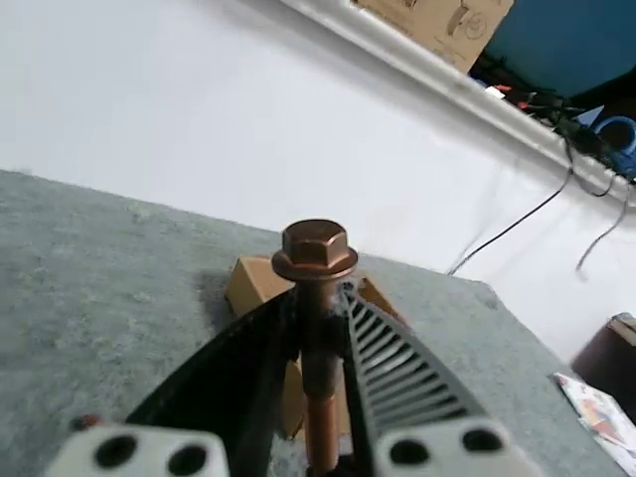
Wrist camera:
Looking through the camera, the copper bolt at <315, 299> is about 111 millimetres away.
Looking through the camera, point <184, 384> is about 94 millimetres away.
Looking through the camera, point <358, 177> is about 554 millimetres away.
